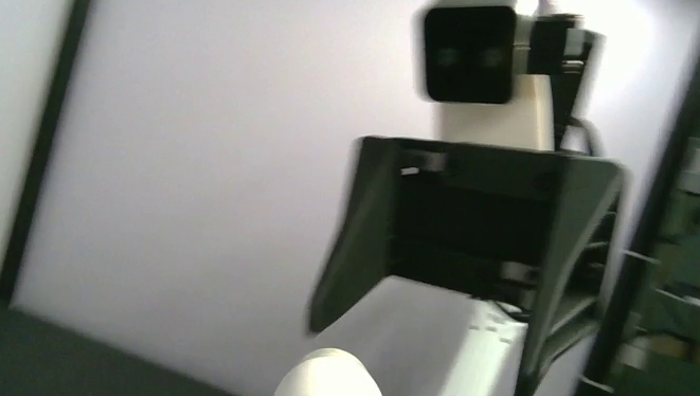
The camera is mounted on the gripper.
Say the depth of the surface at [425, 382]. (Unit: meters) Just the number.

0.757

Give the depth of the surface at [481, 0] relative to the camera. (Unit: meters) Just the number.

0.185

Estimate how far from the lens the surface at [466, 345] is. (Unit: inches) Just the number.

20.0

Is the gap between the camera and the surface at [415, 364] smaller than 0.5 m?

no

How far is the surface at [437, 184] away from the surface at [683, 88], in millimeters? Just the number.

694

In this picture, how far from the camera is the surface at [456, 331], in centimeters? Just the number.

75.4

